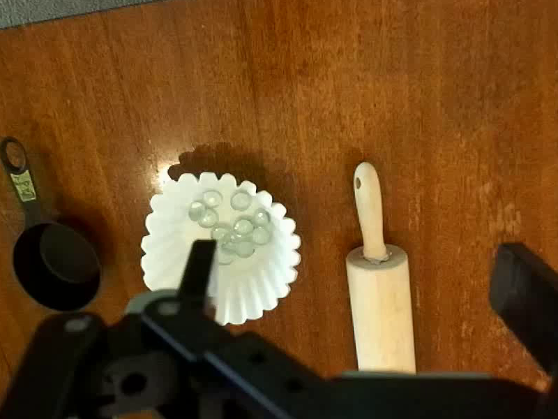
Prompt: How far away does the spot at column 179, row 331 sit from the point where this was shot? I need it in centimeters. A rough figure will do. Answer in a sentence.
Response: The distance from the camera to the spot at column 179, row 331 is 11 cm.

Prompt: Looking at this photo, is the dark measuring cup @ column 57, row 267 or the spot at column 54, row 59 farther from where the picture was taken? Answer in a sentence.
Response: Comparing the spot at column 54, row 59 and the dark measuring cup @ column 57, row 267, the more distant object is the dark measuring cup @ column 57, row 267.

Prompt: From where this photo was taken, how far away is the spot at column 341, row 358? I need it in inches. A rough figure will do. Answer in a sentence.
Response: From the viewpoint of this photo, the spot at column 341, row 358 is 22 in away.

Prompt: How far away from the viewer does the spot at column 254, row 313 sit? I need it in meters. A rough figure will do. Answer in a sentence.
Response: From where the picture was taken, the spot at column 254, row 313 is about 0.50 m away.

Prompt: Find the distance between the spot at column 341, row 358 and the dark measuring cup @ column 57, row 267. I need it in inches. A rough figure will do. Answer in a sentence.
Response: A straight line from the spot at column 341, row 358 to the dark measuring cup @ column 57, row 267 would be 12 in long.

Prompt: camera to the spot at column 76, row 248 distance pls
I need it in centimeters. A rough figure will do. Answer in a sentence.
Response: The distance from the camera to the spot at column 76, row 248 is 51 cm.

